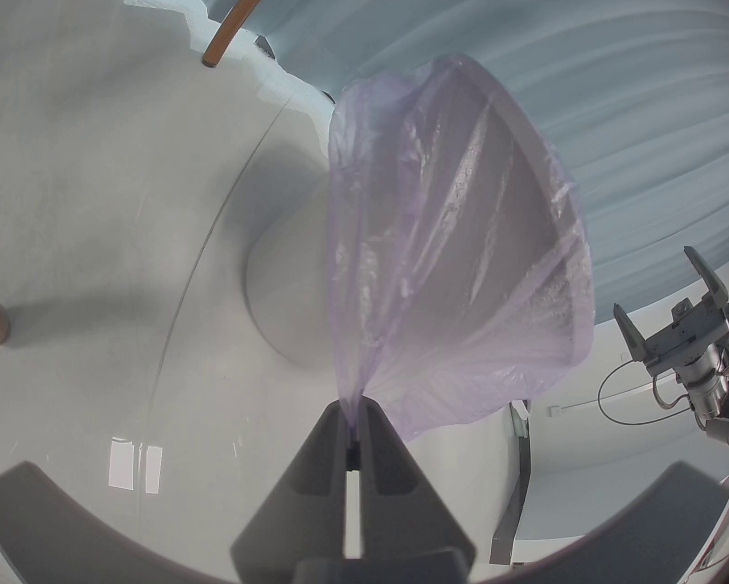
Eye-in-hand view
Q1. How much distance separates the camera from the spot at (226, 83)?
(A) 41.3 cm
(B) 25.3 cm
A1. (B)

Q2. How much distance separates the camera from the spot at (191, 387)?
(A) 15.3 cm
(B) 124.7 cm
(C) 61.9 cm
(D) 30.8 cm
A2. (A)

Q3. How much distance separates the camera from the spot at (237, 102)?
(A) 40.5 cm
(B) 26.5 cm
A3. (B)

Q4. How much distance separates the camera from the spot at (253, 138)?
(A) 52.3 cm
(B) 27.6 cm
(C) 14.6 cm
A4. (B)

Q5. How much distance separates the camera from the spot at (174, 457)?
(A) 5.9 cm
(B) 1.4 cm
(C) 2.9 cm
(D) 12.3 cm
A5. (D)

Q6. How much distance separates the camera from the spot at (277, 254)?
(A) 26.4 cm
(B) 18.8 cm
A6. (B)

